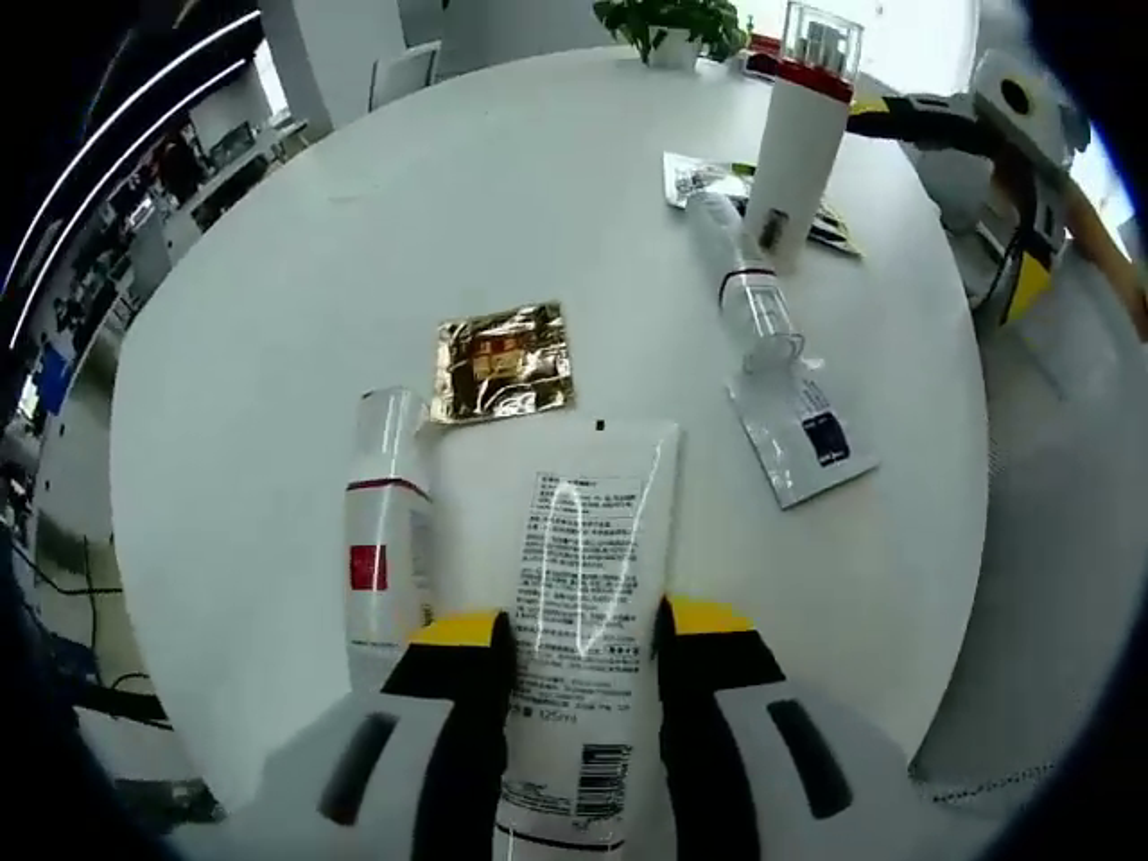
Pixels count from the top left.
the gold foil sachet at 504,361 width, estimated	0.06 m
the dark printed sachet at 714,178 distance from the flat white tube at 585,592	0.31 m
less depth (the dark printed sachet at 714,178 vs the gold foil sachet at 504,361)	The gold foil sachet
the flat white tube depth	0.12 m
